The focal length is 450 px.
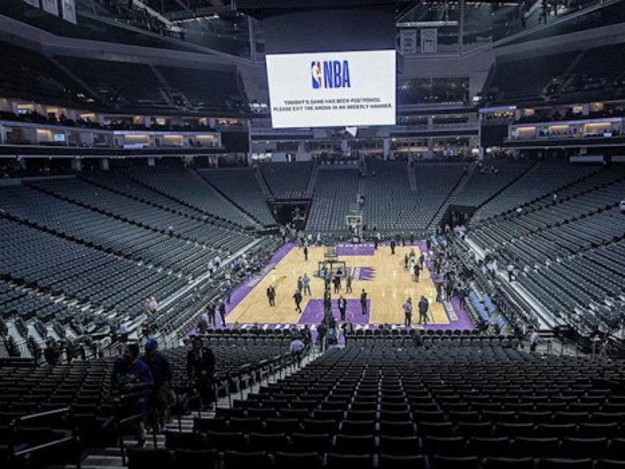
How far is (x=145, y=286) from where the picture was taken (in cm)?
2397

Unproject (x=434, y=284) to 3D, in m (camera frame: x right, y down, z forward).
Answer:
(7.58, 3.11, 27.56)

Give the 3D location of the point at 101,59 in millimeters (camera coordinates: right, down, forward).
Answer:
(-20816, -17320, 46754)

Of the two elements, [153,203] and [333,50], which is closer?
[333,50]

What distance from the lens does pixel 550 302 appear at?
19.4 metres

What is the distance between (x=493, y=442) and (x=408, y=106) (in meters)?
54.0

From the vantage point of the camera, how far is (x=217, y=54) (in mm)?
51891

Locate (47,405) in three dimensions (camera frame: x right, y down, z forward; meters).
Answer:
(-3.71, 2.41, 6.71)

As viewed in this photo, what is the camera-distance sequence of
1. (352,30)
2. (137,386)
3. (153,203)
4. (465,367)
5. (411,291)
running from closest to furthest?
(137,386) < (465,367) < (411,291) < (352,30) < (153,203)

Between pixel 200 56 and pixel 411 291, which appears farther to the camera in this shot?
pixel 200 56

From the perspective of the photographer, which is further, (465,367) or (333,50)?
(333,50)

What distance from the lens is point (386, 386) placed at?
8685mm

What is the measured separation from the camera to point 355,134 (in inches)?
2147

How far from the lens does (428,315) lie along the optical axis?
2257cm

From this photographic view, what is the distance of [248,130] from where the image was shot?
2179 inches

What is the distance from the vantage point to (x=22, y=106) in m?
38.0

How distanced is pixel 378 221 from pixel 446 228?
21.9 ft

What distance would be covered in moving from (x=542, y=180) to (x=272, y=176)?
28895 mm

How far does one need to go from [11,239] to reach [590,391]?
84.1ft

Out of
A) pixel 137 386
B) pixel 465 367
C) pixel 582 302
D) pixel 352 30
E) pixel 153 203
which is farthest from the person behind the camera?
pixel 153 203

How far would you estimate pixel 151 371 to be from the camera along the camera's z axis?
269 inches

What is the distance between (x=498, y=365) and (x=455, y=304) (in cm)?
1348

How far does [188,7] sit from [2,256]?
90.6 ft
